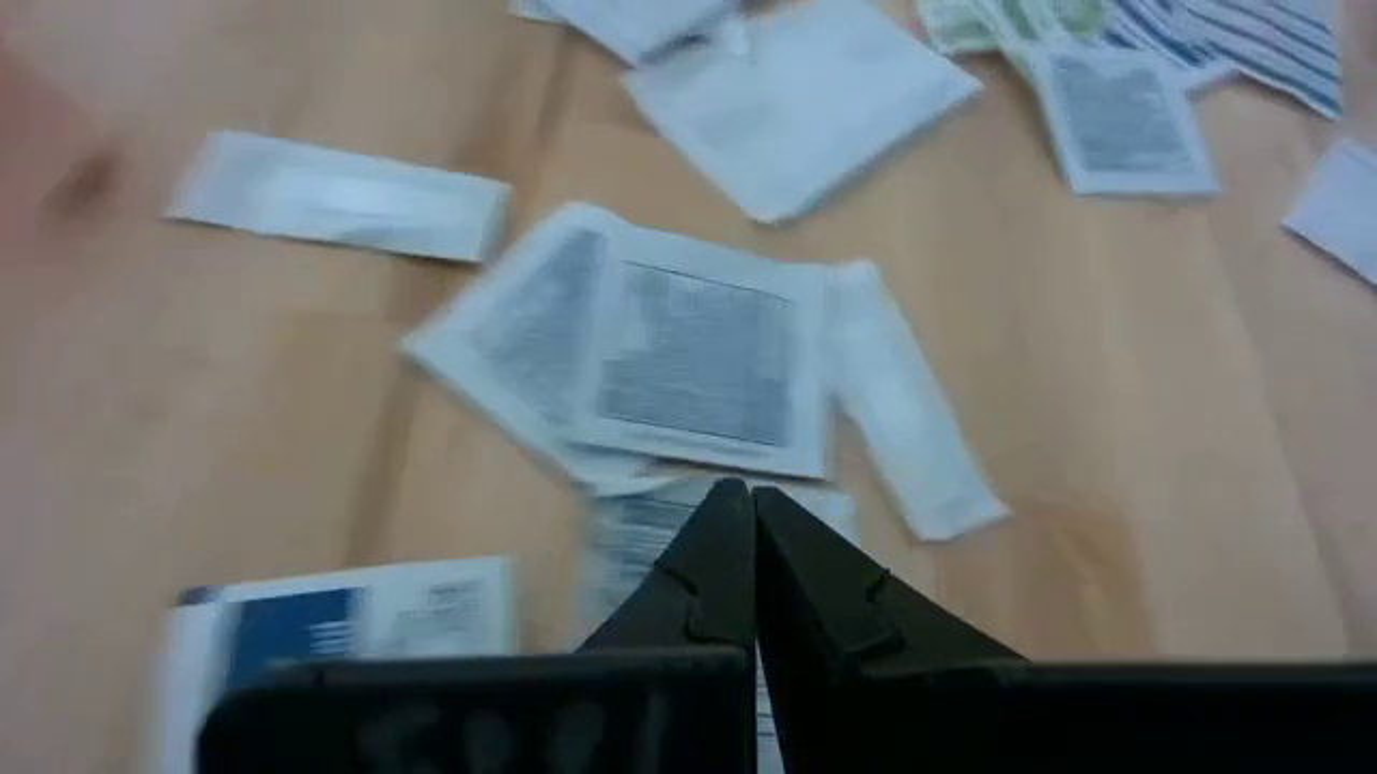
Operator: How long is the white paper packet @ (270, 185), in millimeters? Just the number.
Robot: 63
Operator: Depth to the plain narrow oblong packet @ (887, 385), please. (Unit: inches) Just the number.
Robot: 5.6
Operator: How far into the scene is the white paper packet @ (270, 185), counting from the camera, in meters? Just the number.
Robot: 0.141
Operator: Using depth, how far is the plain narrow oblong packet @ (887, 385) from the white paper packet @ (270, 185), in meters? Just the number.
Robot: 0.132
